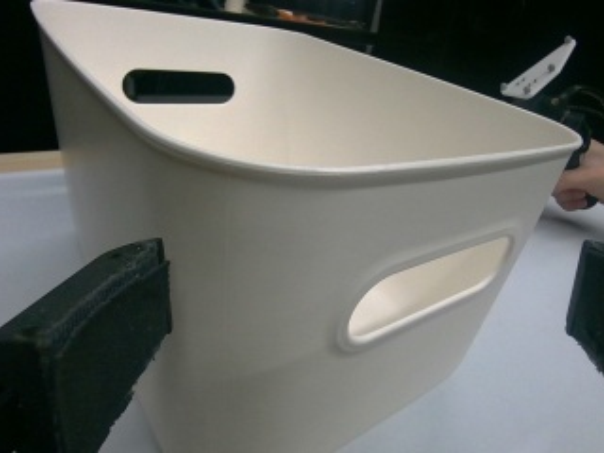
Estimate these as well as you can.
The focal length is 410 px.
Looking through the camera, the point at [535, 25] is about 92.4 centimetres away.
The white bin located at [310, 234] has a depth from the camera of 10.2 centimetres.
The depth gap between the point at [242, 270] and the farther point at [231, 425] is 3.4 centimetres.
From the lens, the point at [376, 117] is about 28.3 centimetres away.
The point at [40, 195] lies at roughly 38.5 centimetres from the camera.
When the point at [504, 19] and the point at [116, 323] are compared by distance to the camera, the closer is the point at [116, 323].
The segment joining the white bin located at [310, 234] and the point at [535, 25] has a length of 109.8 centimetres.
